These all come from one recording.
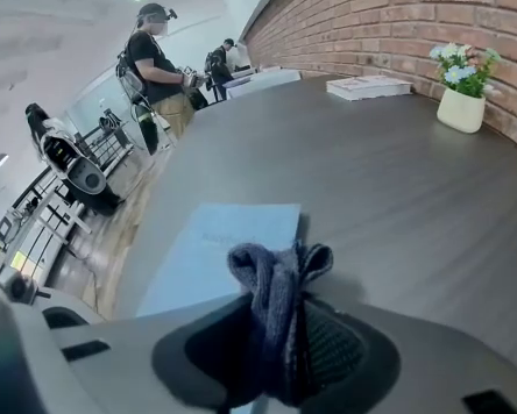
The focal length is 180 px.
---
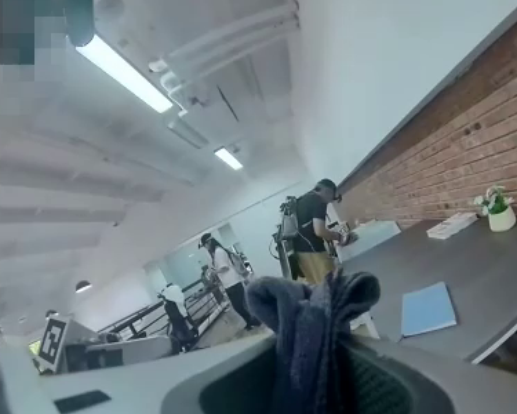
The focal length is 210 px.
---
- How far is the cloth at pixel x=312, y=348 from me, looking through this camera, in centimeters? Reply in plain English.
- About 7.6 cm.
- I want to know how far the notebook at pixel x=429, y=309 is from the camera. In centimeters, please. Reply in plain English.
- Estimated at 40.8 cm.
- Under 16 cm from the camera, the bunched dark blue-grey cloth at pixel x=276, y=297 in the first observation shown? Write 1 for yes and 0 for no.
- 1
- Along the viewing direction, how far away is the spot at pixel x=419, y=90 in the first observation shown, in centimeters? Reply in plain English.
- The camera is 36.8 cm from the spot at pixel x=419, y=90 in the first observation shown.
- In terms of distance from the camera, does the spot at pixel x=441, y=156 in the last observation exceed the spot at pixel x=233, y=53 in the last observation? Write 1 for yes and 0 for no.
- 0
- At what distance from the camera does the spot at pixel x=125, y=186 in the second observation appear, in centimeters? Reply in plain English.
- It's 421.8 cm away.
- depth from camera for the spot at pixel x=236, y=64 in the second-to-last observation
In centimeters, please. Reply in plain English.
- 324.0 cm or so.
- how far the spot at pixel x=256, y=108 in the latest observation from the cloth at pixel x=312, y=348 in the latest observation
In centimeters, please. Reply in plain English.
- They're about 369.4 cm apart.
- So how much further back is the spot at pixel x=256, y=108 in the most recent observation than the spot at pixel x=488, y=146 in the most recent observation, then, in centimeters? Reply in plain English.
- The spot at pixel x=256, y=108 in the most recent observation is farther by 281.5 cm.
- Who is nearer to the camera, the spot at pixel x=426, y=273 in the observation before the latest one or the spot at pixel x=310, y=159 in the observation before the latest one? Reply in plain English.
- The spot at pixel x=426, y=273 in the observation before the latest one, by the look of it.
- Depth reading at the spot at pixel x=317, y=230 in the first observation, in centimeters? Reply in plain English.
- Approximately 17.7 cm.
